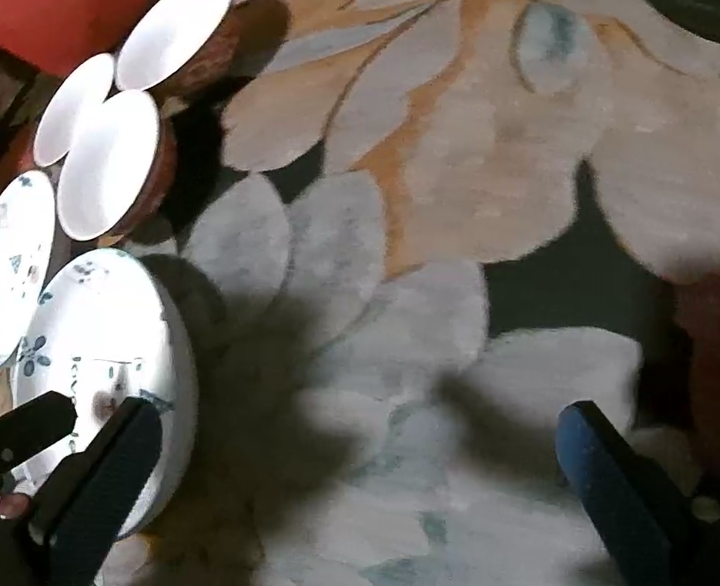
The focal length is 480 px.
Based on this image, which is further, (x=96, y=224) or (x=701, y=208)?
(x=96, y=224)

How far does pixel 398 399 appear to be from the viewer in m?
0.211

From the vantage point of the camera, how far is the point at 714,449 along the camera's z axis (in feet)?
0.492

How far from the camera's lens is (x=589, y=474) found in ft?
0.309

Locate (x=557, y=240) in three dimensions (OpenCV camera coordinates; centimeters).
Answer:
(8.9, -2.3, 19.9)

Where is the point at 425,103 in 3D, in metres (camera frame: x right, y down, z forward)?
(0.036, -0.103, 0.243)

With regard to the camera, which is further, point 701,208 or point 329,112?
point 329,112

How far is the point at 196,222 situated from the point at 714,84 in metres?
0.319

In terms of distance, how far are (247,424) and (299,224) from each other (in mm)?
111

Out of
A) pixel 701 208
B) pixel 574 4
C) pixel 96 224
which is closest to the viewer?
pixel 701 208

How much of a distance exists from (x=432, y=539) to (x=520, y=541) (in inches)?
1.55

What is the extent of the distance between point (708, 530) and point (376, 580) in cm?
17.1

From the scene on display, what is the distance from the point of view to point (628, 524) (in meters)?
0.074

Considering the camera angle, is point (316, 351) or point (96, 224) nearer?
point (316, 351)

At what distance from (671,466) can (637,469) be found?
0.369ft

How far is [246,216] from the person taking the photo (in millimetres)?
272

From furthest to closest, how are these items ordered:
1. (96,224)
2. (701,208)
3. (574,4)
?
(96,224), (574,4), (701,208)

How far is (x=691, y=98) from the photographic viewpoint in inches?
7.25

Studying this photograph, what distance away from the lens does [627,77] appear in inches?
7.90

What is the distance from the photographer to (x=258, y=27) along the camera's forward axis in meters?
0.319

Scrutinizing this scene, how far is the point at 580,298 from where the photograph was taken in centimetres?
19.0

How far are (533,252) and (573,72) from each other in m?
0.105

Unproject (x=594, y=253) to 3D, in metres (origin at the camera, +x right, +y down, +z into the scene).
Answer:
(0.104, -0.017, 0.191)
